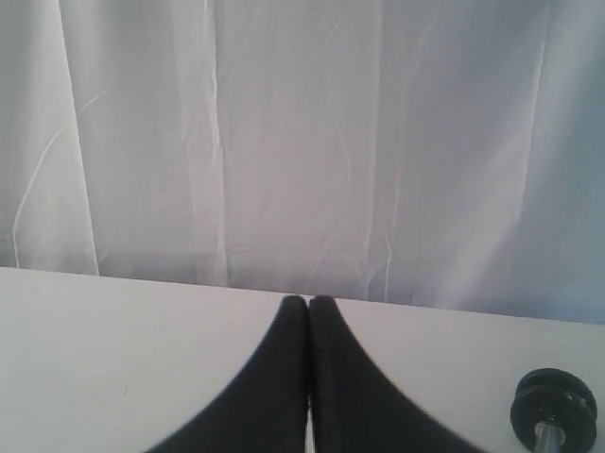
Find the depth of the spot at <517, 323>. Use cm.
About 85.8 centimetres.
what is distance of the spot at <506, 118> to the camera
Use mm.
About 732 millimetres.
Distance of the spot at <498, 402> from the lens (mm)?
About 652 millimetres.
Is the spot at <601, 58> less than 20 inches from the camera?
No.
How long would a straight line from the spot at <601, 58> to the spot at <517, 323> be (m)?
About 0.465 metres.
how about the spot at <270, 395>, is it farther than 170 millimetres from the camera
No.
